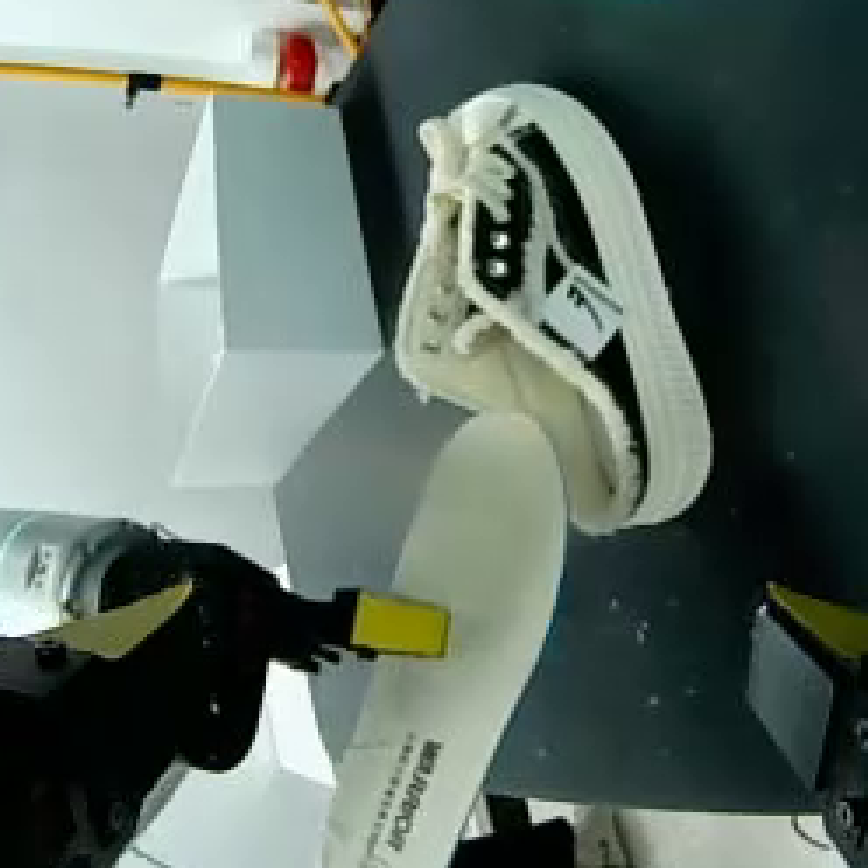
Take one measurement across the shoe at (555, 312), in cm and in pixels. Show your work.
Actual span ≈ 13.8 cm
Endpoints: (399, 364), (661, 278)
Span in pixels = √((661 − 399)² + (364 − 278)²) = 276 px
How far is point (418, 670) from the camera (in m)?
0.29
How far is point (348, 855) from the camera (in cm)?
25.5
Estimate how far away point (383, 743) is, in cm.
28.1
